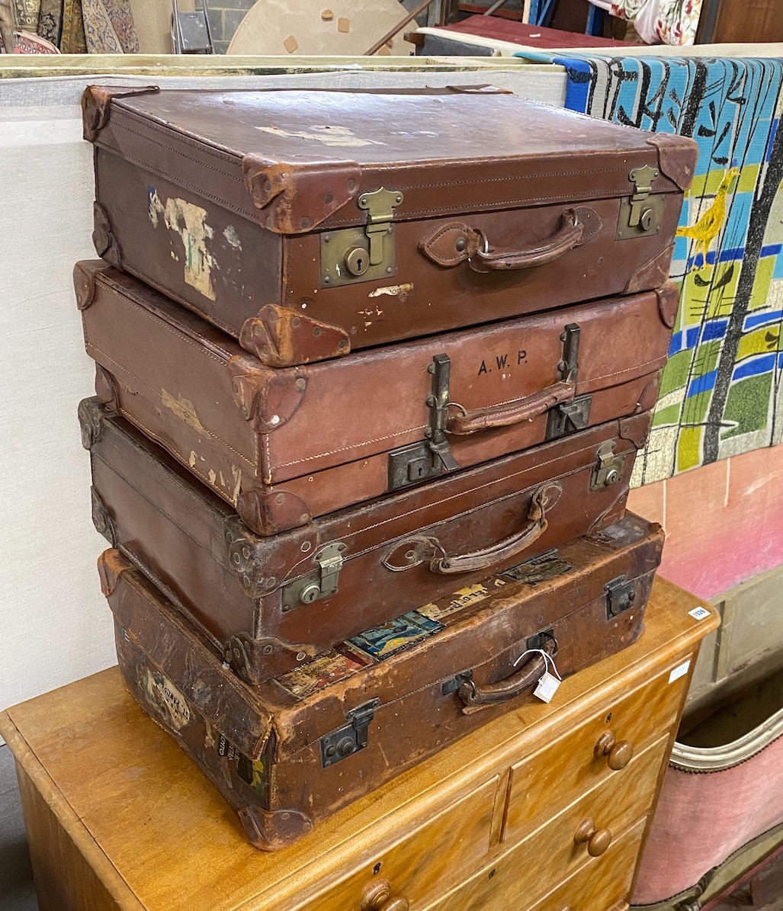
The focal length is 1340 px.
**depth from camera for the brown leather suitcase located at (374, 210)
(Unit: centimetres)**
123

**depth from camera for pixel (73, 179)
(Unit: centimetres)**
147

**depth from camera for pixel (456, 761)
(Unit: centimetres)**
153

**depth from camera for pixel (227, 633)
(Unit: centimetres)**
142

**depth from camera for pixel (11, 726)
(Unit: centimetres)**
155

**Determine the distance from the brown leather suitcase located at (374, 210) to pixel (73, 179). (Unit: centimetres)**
42

